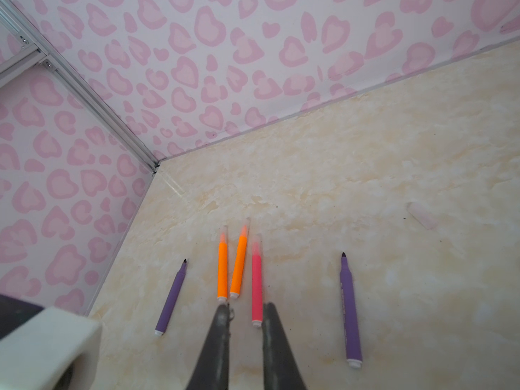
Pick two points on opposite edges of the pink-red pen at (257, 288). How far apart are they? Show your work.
Real span: about 13.7 cm
Edge pixels: (257, 235), (257, 327)
Span in pixels = 327 - 235 = 92 px
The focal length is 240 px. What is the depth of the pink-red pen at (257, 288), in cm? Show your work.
Depth = focal length * real span / span in pixels = 240 * 13.7 / 92 = 35.7 cm
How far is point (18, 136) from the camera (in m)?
0.537
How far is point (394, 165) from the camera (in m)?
0.385
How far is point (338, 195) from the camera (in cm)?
40.2
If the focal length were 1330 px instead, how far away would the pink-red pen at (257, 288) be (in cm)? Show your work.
Depth = focal length * real span / span in pixels = 1330 * 13.7 / 92 = 198.1 cm
